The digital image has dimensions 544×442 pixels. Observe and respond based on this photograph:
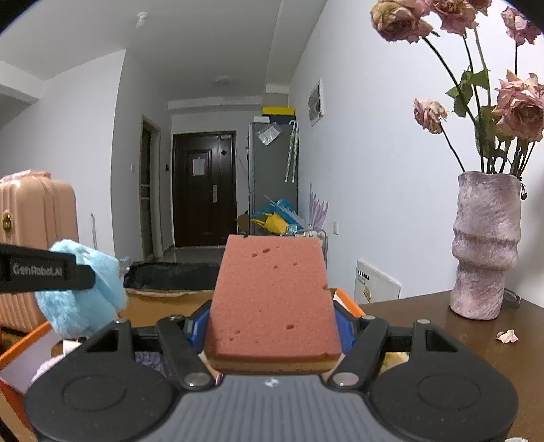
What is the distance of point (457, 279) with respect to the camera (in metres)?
0.36

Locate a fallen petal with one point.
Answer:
(507, 337)

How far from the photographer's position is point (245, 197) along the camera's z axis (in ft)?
14.87

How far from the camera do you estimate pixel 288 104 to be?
3.15 meters

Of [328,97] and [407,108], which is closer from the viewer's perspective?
[407,108]

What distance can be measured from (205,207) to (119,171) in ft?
7.23

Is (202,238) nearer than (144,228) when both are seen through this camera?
No

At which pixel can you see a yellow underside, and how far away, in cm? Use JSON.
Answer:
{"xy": [272, 364], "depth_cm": 10.5}

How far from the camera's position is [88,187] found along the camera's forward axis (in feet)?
6.86

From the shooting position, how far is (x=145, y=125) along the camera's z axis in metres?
3.01

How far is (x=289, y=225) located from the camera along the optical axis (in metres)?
2.16

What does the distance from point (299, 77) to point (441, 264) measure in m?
2.63

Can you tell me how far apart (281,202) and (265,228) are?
13.10 inches

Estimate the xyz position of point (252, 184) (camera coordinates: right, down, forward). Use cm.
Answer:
(-22.2, -68.1, 277.3)

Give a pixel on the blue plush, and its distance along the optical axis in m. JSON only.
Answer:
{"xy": [82, 299], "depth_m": 0.141}

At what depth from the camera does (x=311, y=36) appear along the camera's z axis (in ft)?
5.99

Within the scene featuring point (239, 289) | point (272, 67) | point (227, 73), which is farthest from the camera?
point (227, 73)

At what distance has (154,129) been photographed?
130.69 inches

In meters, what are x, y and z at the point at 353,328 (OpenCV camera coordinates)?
(0.033, 0.034, 0.097)

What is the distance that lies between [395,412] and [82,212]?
116.34 inches
